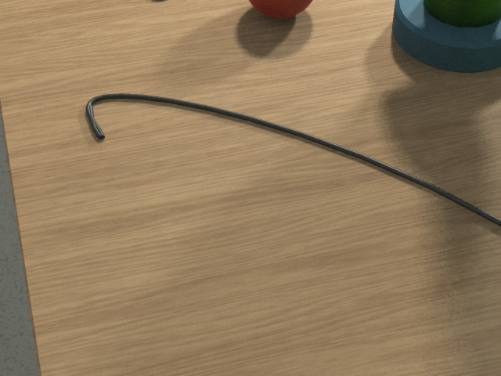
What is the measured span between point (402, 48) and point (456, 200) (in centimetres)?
21.1

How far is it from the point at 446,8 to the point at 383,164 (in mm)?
187

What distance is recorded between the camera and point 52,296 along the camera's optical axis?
725 mm

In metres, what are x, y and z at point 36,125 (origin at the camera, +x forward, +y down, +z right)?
(0.868, -0.056, -0.192)

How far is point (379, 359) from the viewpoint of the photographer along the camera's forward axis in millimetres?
683

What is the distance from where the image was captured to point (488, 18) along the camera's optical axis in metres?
0.91

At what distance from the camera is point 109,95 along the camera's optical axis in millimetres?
892

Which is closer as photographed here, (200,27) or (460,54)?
(460,54)

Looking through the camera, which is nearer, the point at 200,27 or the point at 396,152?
the point at 396,152

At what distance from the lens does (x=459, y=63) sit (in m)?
0.91

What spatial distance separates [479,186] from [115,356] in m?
0.34

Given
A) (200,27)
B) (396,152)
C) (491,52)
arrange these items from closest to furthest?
(396,152) < (491,52) < (200,27)

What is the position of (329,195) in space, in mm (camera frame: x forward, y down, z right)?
(803, 6, 66)

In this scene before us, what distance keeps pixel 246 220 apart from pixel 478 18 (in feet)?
1.02

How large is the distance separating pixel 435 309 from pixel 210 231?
18.7cm

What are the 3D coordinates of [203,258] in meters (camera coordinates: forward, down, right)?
(0.752, 0.054, -0.037)

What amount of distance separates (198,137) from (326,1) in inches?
9.83

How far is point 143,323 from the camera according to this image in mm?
706

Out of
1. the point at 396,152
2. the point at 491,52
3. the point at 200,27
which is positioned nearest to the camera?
the point at 396,152

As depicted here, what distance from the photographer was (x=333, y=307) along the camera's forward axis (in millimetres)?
717

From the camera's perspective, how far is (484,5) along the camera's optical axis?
901 millimetres

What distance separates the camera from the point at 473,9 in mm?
902

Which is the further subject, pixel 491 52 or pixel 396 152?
pixel 491 52
